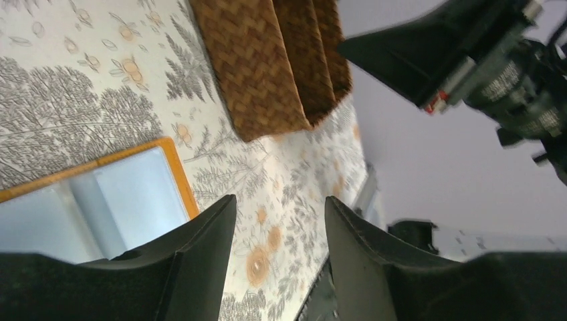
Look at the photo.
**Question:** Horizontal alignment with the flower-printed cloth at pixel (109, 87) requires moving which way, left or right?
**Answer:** left

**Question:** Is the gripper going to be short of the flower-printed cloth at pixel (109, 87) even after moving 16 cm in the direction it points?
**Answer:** nope

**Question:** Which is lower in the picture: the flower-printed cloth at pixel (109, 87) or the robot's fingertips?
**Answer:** the robot's fingertips

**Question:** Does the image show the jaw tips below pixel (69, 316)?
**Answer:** nope

